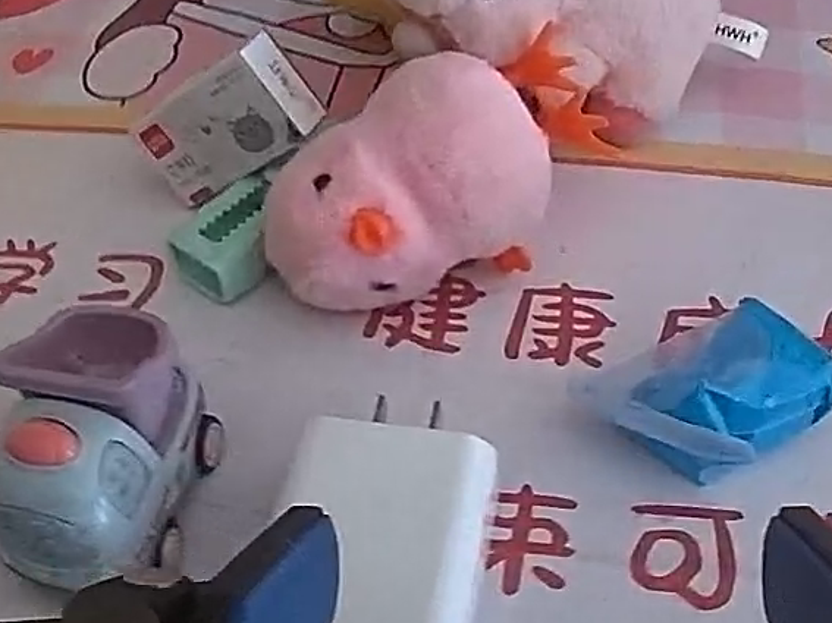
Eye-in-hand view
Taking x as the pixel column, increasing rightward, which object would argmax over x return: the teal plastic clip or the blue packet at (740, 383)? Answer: the blue packet
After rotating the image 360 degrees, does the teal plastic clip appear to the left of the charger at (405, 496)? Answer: yes
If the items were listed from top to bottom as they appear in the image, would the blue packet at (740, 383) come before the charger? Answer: yes
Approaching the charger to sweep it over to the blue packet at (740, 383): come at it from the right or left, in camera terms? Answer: left
